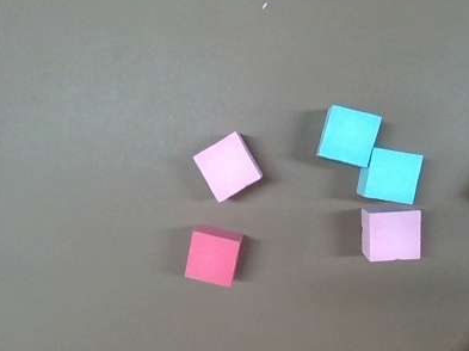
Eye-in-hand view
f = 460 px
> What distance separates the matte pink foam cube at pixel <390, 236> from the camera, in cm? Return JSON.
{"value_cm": 56.0}
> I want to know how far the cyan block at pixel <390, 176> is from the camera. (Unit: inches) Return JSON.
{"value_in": 21.5}
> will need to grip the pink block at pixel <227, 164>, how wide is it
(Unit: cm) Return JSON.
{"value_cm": 6.1}
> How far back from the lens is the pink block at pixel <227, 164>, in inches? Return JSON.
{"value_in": 21.6}
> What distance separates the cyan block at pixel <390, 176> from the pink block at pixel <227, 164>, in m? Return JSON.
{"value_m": 0.194}
